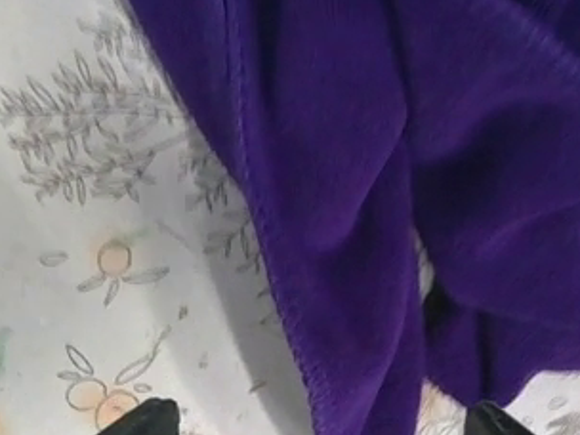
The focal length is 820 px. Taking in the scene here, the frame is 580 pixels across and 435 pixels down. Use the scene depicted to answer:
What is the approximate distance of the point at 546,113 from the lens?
18.7cm

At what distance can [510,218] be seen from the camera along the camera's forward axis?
20.4 centimetres

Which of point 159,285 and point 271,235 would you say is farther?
point 159,285

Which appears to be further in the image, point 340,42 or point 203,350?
point 203,350

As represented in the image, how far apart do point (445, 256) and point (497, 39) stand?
0.067 metres

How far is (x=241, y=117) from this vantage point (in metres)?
0.186

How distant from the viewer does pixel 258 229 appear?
0.611 feet

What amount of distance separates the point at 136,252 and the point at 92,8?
0.058m

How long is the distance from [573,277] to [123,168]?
0.123m

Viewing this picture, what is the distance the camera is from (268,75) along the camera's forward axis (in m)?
0.186

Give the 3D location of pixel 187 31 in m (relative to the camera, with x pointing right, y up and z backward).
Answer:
(-0.022, 0.041, -0.189)

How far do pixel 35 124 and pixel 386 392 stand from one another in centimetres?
11.1

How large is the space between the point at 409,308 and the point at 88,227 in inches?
3.35

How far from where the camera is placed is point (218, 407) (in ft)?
0.741

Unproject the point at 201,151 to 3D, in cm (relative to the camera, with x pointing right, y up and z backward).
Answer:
(-2.2, 1.6, -21.1)

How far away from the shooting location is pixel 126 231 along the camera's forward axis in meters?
0.208

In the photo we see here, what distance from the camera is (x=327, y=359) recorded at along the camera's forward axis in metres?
0.192

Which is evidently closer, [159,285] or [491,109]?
[491,109]

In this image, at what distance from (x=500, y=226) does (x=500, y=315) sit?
3.3 centimetres

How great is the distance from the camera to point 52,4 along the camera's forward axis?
7.58 inches

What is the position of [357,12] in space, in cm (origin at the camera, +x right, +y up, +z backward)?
(1.5, 4.4, -18.3)
